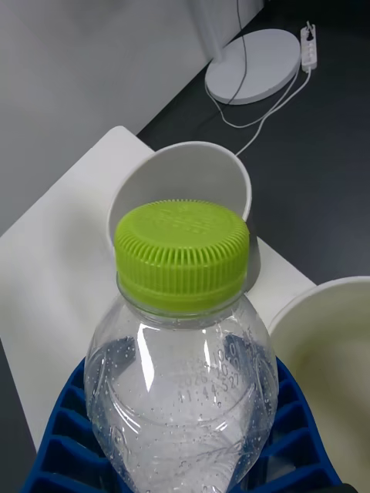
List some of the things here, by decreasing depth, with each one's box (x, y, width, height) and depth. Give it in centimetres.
white lamp: [198, 0, 103, 105]; 174.2 cm
white power strip: [301, 22, 17, 50]; 164.9 cm
white bowl: [106, 142, 146, 108]; 47.4 cm

